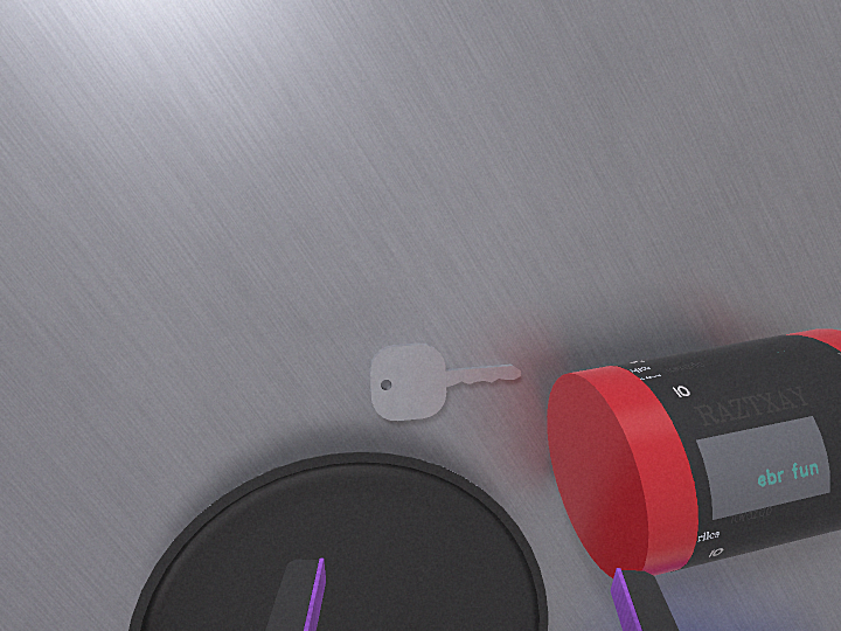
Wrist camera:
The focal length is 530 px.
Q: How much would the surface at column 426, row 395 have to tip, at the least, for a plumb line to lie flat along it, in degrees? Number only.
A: 90
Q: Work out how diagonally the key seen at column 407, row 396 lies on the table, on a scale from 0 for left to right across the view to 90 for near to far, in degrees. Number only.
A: 2
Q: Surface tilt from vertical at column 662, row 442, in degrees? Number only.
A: 54
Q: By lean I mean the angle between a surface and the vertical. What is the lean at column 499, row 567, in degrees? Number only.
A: 70
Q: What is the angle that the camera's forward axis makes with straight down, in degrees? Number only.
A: 13
